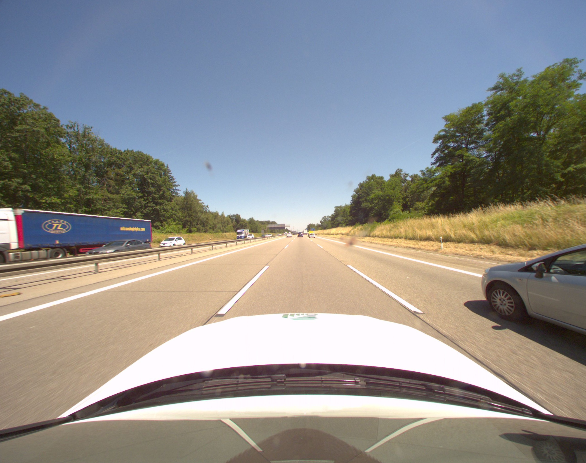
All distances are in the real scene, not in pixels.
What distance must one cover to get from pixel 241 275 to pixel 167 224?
67763 mm

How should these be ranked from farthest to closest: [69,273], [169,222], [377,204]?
[377,204] → [169,222] → [69,273]

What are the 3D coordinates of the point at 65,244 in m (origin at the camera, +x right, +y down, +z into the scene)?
(-19.46, 1.19, 18.42)

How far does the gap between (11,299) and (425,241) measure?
23788mm

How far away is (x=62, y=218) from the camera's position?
60.3 feet

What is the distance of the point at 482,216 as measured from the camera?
54.0 ft

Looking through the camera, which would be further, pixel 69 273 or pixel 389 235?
pixel 389 235

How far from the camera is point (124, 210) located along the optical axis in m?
47.5

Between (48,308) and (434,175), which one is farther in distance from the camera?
(434,175)

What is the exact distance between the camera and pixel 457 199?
35841 millimetres

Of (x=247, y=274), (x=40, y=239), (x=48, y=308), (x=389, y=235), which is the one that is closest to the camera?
(x=48, y=308)

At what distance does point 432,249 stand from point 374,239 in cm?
1691

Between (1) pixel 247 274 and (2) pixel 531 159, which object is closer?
(1) pixel 247 274

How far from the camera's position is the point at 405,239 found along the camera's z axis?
24234 millimetres

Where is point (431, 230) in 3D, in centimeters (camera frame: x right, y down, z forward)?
(1284, -2, 2093)

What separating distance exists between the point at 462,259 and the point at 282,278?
10418 millimetres

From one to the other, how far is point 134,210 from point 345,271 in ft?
208

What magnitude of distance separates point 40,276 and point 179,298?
26.1 ft

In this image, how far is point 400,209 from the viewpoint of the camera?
57963mm

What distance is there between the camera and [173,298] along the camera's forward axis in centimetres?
517

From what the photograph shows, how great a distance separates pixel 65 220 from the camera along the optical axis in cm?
1869

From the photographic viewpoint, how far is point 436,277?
23.3 ft

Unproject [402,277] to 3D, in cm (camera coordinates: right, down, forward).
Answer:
(348, 153, 722)
